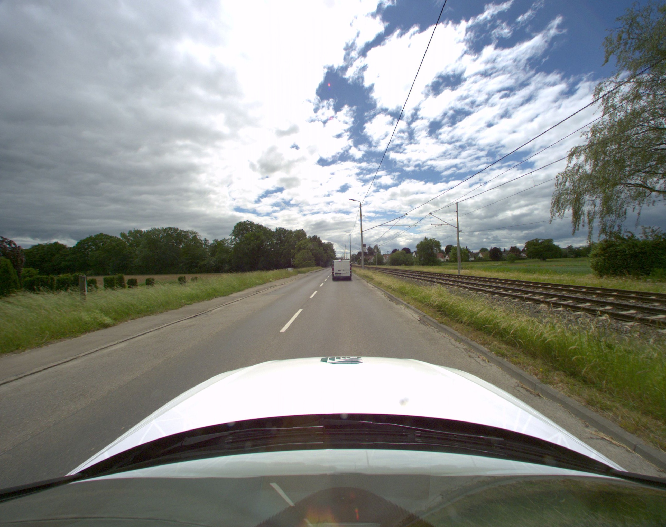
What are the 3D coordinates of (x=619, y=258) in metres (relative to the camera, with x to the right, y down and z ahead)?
(20.08, -0.24, 17.75)

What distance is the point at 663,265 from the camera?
15.8 m

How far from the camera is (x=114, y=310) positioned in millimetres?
7867

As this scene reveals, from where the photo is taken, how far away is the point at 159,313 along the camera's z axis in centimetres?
905

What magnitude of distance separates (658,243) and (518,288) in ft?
37.9

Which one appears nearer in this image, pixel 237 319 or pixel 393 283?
pixel 237 319

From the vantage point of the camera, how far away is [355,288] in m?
15.9

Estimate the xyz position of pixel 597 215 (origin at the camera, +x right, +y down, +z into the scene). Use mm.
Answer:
(19500, -3459, 18723)

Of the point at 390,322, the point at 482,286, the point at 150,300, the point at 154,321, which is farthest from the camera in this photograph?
the point at 482,286

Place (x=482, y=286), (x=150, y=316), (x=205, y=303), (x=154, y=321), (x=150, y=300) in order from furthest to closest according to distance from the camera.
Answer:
(x=482, y=286) > (x=205, y=303) > (x=150, y=300) > (x=150, y=316) > (x=154, y=321)

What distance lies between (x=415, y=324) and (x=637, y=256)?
21443mm

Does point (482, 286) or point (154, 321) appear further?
point (482, 286)

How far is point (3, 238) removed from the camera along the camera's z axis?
55.3 feet

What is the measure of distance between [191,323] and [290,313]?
290cm

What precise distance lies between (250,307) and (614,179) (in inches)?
871

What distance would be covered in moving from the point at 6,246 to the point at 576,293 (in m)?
33.5

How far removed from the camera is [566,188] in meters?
19.6

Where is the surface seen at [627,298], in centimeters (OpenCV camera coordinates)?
(1069, 131, 918)

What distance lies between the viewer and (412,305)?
28.1ft

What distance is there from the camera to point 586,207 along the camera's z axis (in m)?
19.5

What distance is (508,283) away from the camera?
15700 mm

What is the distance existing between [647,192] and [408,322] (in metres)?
23.1
